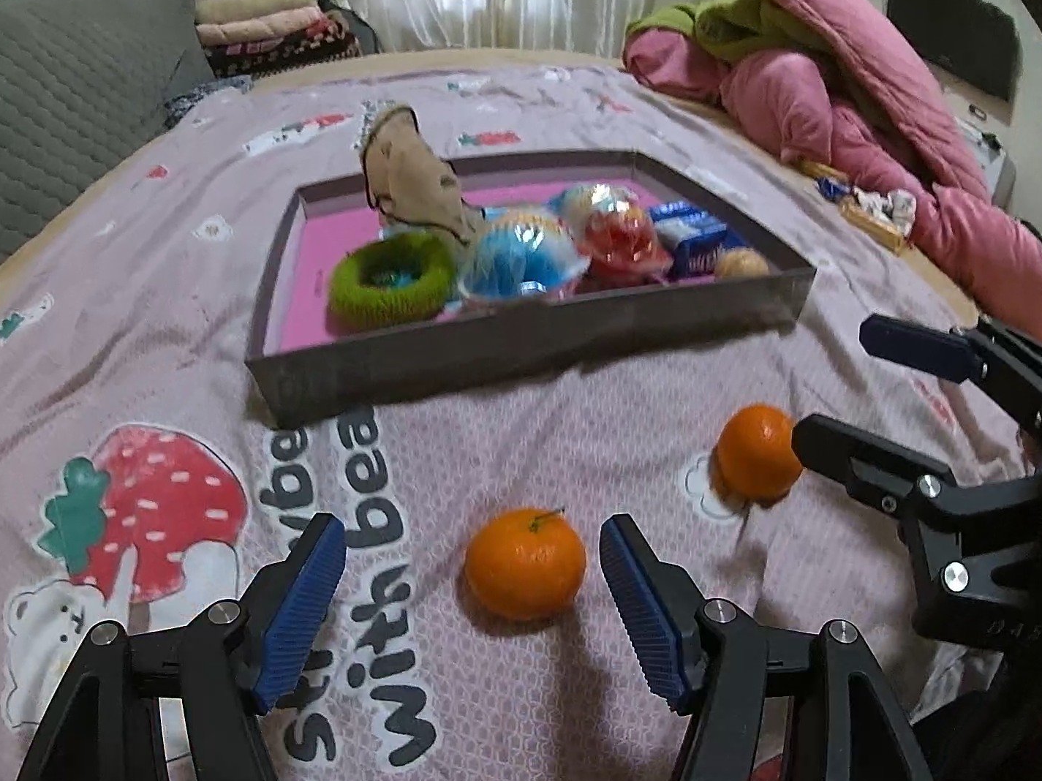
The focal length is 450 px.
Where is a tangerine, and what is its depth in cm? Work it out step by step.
Position in the image: (526, 559)
Endpoints: (464, 564), (586, 564)
Size in the image = 586 - 464 = 122 px
Real size: about 3.7 cm
Distance from the camera = focal length * real size / size in the image = 450 * 3.7 / 122 = 13.6 cm
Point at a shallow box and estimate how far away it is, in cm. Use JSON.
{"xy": [311, 374], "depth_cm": 16.9}
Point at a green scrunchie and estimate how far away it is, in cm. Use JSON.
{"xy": [417, 284], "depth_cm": 20.9}
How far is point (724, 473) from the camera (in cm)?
16.1
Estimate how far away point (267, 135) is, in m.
0.50
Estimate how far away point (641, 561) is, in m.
0.09
